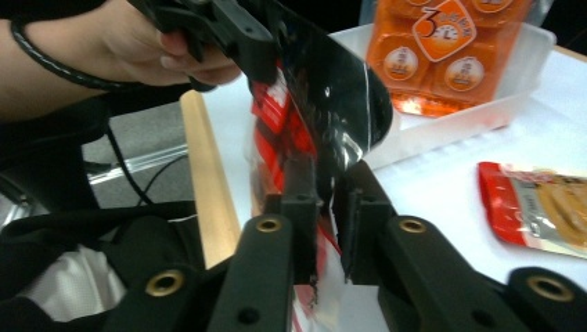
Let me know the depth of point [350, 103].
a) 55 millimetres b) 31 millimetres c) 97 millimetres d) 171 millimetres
c)
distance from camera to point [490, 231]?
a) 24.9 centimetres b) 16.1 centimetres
a)
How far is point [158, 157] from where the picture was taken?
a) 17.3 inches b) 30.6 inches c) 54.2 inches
c)
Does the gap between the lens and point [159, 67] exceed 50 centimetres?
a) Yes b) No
b)
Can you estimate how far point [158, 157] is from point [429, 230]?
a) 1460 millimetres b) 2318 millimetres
a)
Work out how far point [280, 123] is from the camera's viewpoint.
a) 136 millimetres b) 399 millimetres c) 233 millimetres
a)
